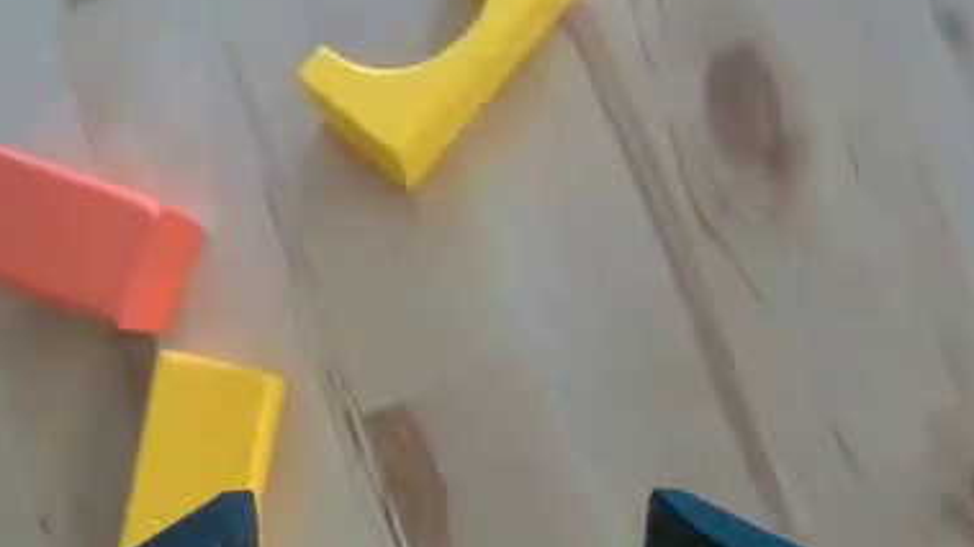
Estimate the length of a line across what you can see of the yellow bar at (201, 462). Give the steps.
Real span ≈ 3.1 cm
Endpoints: (139, 450), (268, 475)
Apparent span = √((268 − 139)² + (475 − 450)²) = 131 px
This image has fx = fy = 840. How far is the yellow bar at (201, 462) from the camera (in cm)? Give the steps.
Distance from the camera = focal length × real span / apparent span = 840 × 3.1 / 131 = 19.9 cm
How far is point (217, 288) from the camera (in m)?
0.21
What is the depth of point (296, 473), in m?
0.21
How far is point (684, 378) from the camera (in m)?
0.20
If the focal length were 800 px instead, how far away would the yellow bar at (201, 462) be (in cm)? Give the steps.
Distance from the camera = focal length × real span / apparent span = 800 × 3.1 / 131 = 18.9 cm
